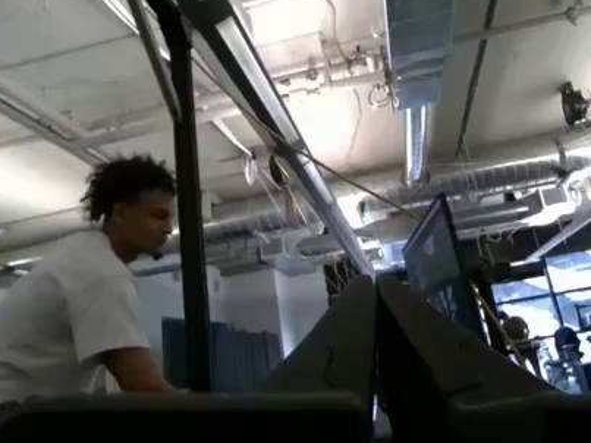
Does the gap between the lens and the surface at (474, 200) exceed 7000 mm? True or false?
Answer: False
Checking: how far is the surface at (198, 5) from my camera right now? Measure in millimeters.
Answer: About 1639 mm.
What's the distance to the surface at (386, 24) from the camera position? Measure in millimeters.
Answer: Roughly 2339 mm.
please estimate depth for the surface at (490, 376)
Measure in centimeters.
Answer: About 6.0 cm.
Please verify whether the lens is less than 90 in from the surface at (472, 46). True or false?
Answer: False
